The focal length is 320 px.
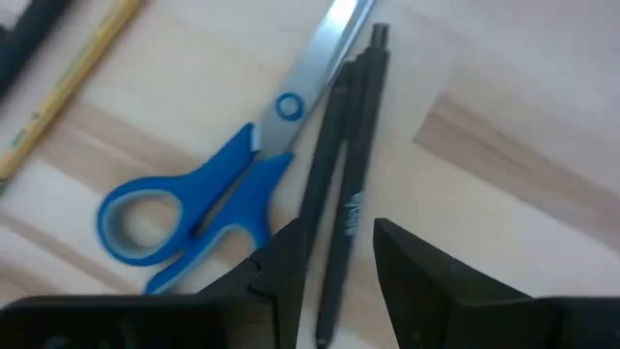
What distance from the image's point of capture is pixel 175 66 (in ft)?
0.45

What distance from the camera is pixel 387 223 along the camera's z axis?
0.332 feet

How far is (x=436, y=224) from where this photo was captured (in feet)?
0.45

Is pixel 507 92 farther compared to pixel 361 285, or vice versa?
pixel 361 285

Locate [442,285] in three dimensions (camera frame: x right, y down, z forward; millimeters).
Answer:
(26, 21, 62)

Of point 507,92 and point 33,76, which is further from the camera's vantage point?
point 33,76

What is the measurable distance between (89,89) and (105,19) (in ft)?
0.10

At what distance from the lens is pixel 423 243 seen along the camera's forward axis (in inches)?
3.31

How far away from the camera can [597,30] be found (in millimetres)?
117

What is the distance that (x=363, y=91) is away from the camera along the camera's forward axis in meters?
0.13

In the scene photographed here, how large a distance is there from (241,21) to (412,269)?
4.58 inches

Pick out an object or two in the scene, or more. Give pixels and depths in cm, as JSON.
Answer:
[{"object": "blue-handled scissors", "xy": [199, 209], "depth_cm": 13.8}, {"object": "yellow pencil", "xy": [67, 79], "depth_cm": 14.4}]

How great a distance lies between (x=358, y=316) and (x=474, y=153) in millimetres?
90

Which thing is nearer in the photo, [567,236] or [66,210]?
[567,236]

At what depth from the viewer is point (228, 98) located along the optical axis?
0.451ft

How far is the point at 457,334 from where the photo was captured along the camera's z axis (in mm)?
57

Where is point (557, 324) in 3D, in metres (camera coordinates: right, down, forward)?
(0.029, 0.017, 0.037)

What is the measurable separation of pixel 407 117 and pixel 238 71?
74mm
